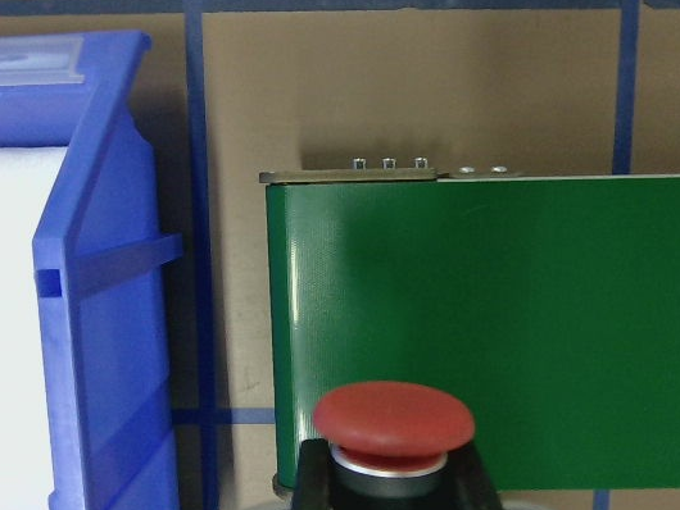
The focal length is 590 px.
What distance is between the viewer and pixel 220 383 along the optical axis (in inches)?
14.07

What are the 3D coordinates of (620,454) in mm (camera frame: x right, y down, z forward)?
(134, 96, 282)

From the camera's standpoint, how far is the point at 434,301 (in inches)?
10.83

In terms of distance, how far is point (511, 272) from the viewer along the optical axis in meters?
0.273

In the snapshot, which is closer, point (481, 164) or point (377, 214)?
point (377, 214)

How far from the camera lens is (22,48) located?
28.8 centimetres

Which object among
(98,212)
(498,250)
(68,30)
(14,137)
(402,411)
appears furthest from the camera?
(68,30)

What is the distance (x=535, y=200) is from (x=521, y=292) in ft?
0.141

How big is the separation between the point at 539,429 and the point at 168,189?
0.236 m

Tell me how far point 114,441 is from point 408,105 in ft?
0.745

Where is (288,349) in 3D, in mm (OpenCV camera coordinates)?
(-25, 45, 281)

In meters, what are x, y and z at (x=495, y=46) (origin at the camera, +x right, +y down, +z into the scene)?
(0.085, -0.114, 0.326)

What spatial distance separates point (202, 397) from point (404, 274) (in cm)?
16.1

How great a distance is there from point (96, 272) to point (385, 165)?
0.163 metres

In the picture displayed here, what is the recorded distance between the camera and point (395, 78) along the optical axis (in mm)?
330

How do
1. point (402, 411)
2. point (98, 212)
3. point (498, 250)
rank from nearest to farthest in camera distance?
1. point (402, 411)
2. point (98, 212)
3. point (498, 250)

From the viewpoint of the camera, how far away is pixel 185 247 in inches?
13.65

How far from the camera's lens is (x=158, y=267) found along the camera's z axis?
1.086 feet

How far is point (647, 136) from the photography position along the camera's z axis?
33.0 centimetres

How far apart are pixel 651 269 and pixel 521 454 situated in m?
0.106

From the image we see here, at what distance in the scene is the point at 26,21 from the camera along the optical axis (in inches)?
13.15

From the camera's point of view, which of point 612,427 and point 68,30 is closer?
point 612,427

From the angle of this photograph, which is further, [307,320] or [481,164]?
[481,164]
